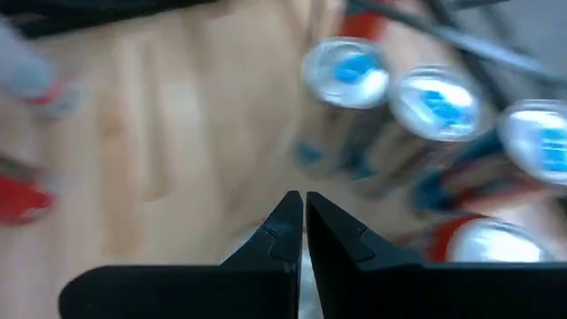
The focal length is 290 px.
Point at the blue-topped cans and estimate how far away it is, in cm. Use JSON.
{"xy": [439, 101], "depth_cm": 16.6}
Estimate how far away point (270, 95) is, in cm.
37.5
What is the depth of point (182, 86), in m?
0.380
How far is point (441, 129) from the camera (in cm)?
15.9
